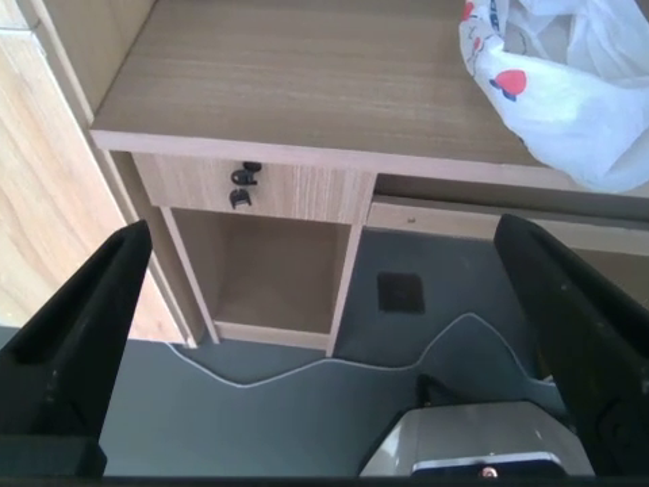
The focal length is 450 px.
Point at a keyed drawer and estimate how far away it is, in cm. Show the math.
Position in the image: (284, 191)
Edge pixels: (143, 178), (369, 199)
Size in the image = sqrt((369 - 143)^2 + (199 - 178)^2) = 227 px
Real size ≈ 28.2 cm
Depth = focal length * real size / size in the image = 450 * 28.2 / 227 = 55.9 cm
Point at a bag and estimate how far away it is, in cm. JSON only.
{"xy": [579, 80], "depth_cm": 38.8}
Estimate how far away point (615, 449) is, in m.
0.08
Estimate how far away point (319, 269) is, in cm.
102.5
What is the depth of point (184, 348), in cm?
105.3
